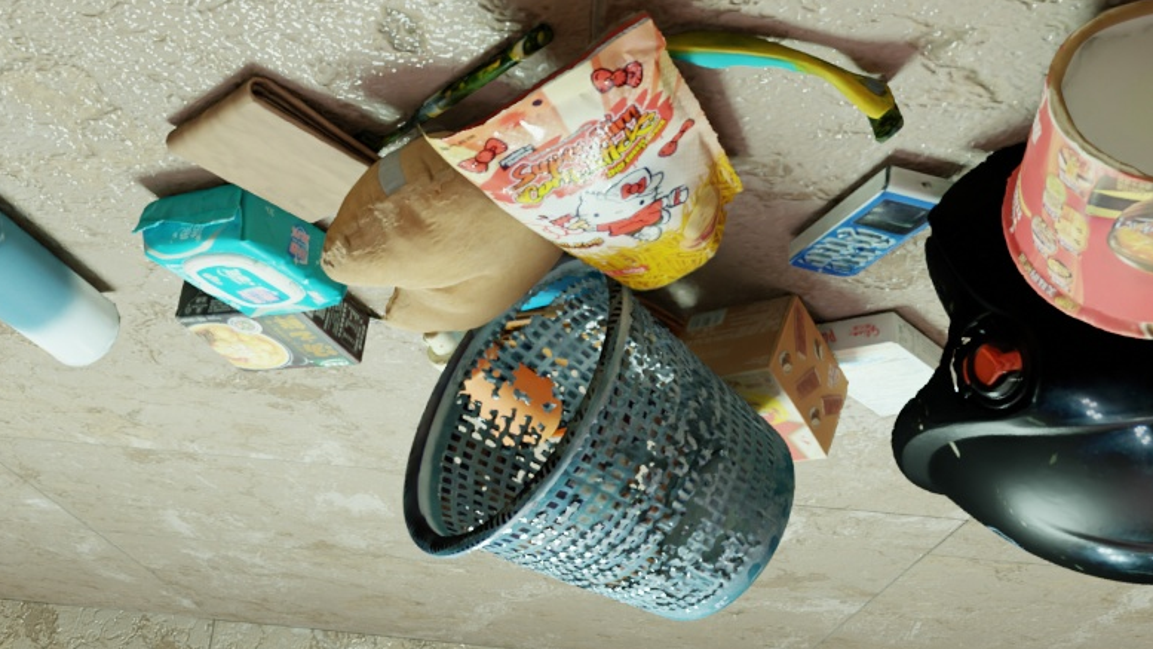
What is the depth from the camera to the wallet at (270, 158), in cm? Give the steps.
Edges: (175, 127), (339, 209)
Real size across the view: about 11.1 cm
Size in the image = sqrt((339 - 175)^2 + (209 - 127)^2) = 183 px
Focal length: about 1360 px
Depth = focal length * real size / size in the image = 1360 * 11.1 / 183 = 82.5 cm
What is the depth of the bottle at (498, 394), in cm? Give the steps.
Edges: (478, 359), (559, 441)
Real size across the view: about 9.1 cm
Size in the image = sqrt((559 - 478)^2 + (441 - 359)^2) = 115 px
Depth = focal length * real size / size in the image = 1360 * 9.1 / 115 = 107.6 cm
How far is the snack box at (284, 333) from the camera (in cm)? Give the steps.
Edges: (175, 317), (366, 335)
Real size across the view: about 15.1 cm
Size in the image = sqrt((366 - 175)^2 + (335 - 317)^2) = 192 px
Depth = focal length * real size / size in the image = 1360 * 15.1 / 192 = 107.0 cm
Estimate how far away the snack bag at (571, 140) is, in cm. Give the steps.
Edges: (453, 169), (665, 39)
Real size across the view: about 13.3 cm
Size in the image = sqrt((665 - 453)^2 + (169 - 39)^2) = 249 px
Depth = focal length * real size / size in the image = 1360 * 13.3 / 249 = 72.6 cm
